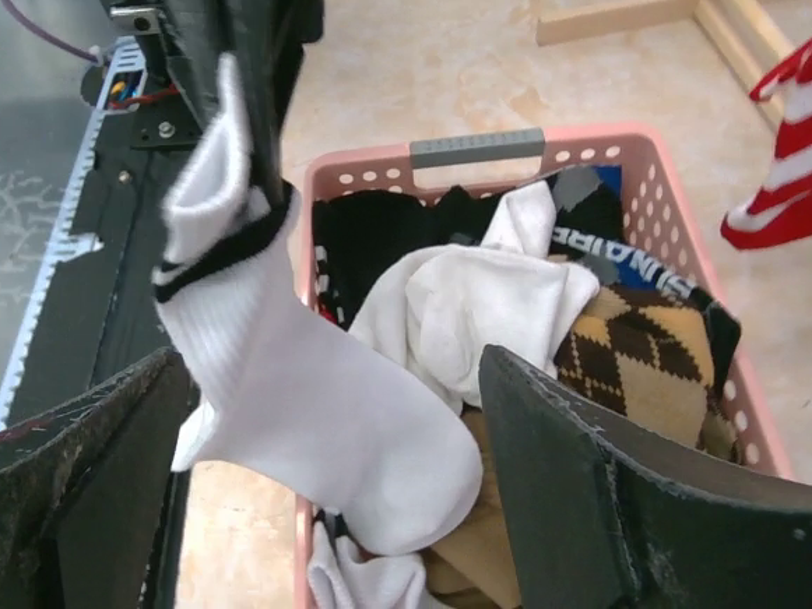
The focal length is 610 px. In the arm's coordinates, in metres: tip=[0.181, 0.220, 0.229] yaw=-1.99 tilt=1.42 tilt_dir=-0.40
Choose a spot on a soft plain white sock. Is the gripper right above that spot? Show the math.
Soft plain white sock: at (354, 581)
Going straight down, the gripper lands at: (378, 491)
Gap right in the image ≈ -0.012 m
Gap up in the image ≈ -0.036 m
Image right, in the arm's axes = (cos(yaw), sin(yaw)) = (cos(-1.99), sin(-1.99)) = (-0.407, -0.913)
Image up, in the arm's axes = (-sin(yaw), cos(yaw)) = (0.913, -0.407)
Move = gap right × image right + gap up × image up = -0.012 × (-0.407, -0.913) + (-0.036) × (0.913, -0.407) = (-0.028, 0.026) m
New position = tip + move = (0.181, 0.220) + (-0.028, 0.026) = (0.153, 0.246) m
Length of the move = √((-0.028)² + 0.026²) = 0.038 m
Lined up (within 0.02 m)? 0.038 ≥ 0.02, so no
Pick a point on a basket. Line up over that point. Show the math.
Basket: at (379, 168)
Going straight down, the gripper lands at: (378, 491)
Gap right in the image ≈ 0.005 m
Gap up in the image ≈ 0.193 m
Image right, in the arm's axes = (cos(yaw), sin(yaw)) = (cos(-1.99), sin(-1.99)) = (-0.407, -0.913)
Image up, in the arm's axes = (-sin(yaw), cos(yaw)) = (0.913, -0.407)
Move = gap right × image right + gap up × image up = 0.005 × (-0.407, -0.913) + 0.193 × (0.913, -0.407) = (0.174, -0.083) m
New position = tip + move = (0.181, 0.220) + (0.174, -0.083) = (0.355, 0.137) m
Length of the move = √(0.174² + (-0.083)²) = 0.193 m
Lined up before moving (within 0.02 m)? 0.193 ≥ 0.02, so no
